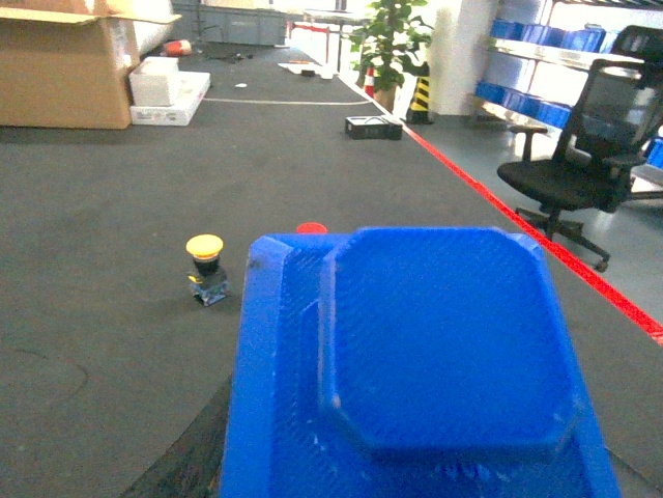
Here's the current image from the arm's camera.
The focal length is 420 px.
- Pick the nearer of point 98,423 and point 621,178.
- Point 98,423
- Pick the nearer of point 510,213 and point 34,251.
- Point 34,251
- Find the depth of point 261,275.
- 7.1 cm
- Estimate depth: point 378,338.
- 6.5 cm
